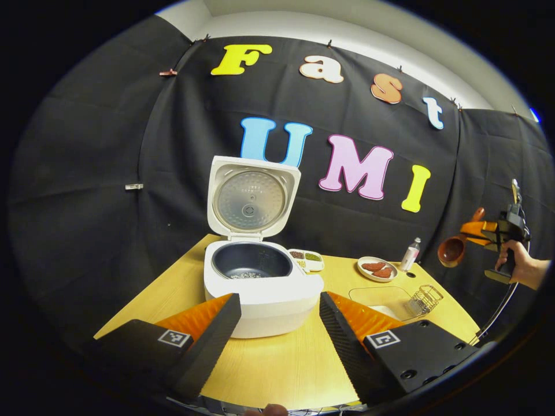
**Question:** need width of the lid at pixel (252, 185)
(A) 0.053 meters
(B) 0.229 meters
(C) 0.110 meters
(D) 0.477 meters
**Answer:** B

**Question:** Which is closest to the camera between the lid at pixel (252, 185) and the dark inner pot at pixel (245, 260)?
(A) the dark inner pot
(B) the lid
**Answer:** B

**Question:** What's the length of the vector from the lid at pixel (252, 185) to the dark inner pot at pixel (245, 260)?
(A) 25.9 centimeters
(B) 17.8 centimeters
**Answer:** A

